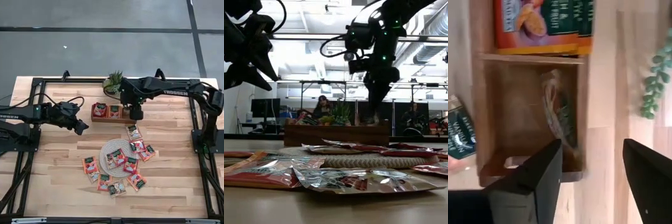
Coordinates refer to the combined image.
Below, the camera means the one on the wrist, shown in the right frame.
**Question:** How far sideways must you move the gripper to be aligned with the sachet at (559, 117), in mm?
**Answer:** left: 23 millimeters

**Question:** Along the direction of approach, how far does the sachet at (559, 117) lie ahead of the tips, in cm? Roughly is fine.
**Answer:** 4 centimeters

